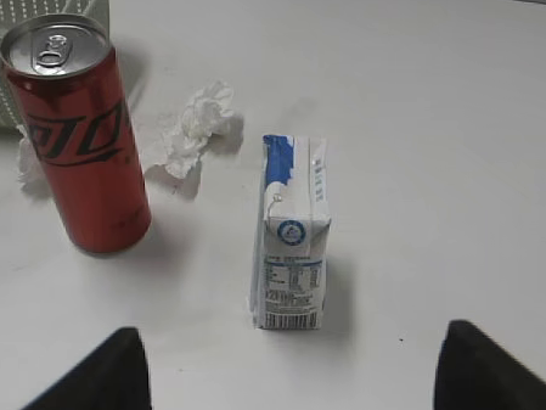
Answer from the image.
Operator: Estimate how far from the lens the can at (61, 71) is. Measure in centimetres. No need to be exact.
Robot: ~28 cm
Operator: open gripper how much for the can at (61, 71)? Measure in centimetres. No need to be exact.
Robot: ~5 cm
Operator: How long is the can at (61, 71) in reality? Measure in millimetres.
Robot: ~141 mm
